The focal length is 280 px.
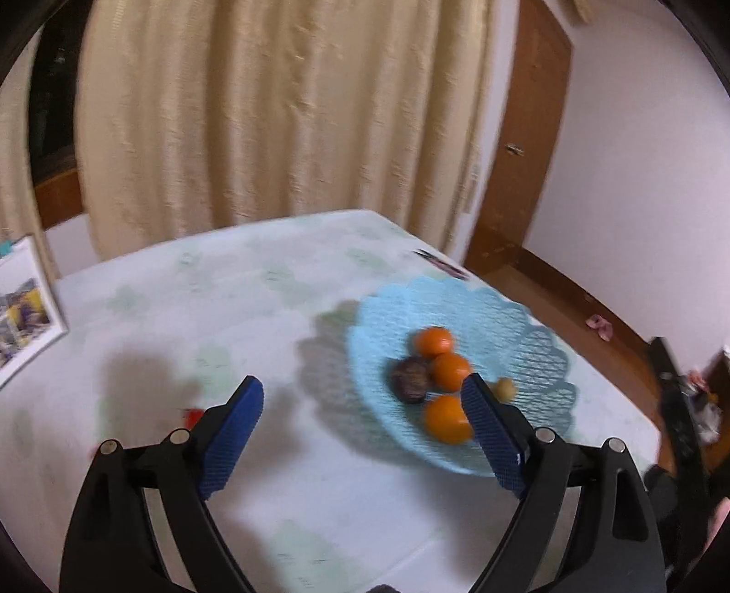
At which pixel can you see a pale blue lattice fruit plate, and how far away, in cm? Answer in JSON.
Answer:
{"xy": [512, 310], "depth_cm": 28.2}

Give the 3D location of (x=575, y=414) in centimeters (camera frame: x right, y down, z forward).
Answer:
(23.4, 13.0, 22.8)

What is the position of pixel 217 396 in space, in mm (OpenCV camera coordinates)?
(-127, 86, 209)

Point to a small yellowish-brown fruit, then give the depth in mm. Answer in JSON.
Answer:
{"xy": [505, 388], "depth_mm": 226}

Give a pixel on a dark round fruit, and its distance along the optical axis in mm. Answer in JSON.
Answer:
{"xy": [411, 379], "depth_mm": 222}

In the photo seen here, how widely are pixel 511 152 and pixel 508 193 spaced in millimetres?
292

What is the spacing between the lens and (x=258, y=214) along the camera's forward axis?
67.3 centimetres

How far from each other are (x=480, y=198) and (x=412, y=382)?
1405 mm

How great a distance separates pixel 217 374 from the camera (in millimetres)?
226

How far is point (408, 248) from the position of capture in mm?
471

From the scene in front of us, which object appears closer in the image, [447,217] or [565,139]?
[447,217]

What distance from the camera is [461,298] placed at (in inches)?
11.89

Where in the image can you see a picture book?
(26, 306)

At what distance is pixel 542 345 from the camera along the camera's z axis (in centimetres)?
24.8

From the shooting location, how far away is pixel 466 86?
26.77 inches

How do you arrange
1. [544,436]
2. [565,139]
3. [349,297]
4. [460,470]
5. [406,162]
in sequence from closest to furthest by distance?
[544,436]
[460,470]
[349,297]
[406,162]
[565,139]

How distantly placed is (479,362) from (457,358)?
0.065 metres

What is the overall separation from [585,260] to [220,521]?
2.499 meters

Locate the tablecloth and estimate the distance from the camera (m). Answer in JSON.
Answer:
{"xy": [228, 296], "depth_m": 0.310}

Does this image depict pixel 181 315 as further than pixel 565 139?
No

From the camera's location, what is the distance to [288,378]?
237mm

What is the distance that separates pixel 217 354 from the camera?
0.243 metres
